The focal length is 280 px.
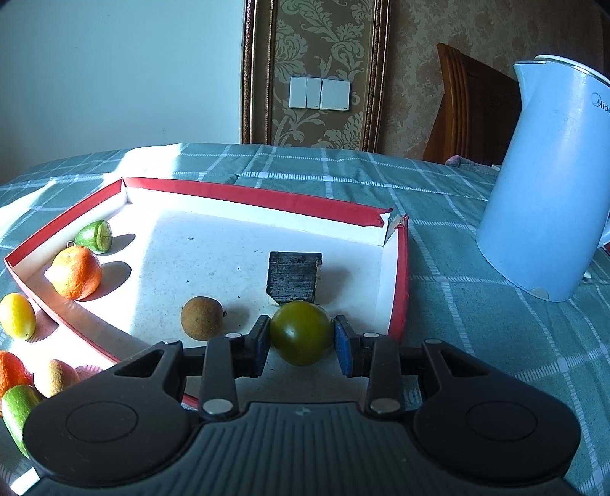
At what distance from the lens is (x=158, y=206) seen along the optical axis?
0.959 ft

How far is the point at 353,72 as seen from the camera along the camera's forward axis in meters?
0.687

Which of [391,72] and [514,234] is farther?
[391,72]

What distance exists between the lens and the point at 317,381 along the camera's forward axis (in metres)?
0.144

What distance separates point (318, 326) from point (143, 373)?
78mm

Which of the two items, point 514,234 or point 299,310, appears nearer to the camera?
point 299,310

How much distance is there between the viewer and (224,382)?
66 millimetres

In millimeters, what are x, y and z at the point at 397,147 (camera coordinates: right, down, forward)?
(332, -367, 909)

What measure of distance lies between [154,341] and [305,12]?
809 mm

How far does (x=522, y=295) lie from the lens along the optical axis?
0.690 feet

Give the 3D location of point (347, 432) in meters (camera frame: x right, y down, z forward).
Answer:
(0.009, 0.036, 0.048)

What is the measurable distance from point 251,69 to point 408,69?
0.518 meters

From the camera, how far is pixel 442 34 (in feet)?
2.264

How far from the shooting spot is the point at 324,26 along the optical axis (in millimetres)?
592

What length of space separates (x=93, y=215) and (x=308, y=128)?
2.093ft

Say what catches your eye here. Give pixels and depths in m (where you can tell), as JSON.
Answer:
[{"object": "dark cut block", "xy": [293, 281], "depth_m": 0.169}, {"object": "white floor", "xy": [213, 260], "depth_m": 0.224}, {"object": "dark green tomato", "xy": [300, 332], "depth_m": 0.124}, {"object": "yellowish fruit", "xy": [16, 314]}, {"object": "wooden headboard", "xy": [468, 107], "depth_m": 0.745}, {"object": "brown round fruit", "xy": [201, 318], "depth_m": 0.151}]

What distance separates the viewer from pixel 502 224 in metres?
0.233

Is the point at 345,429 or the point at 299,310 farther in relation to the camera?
the point at 299,310
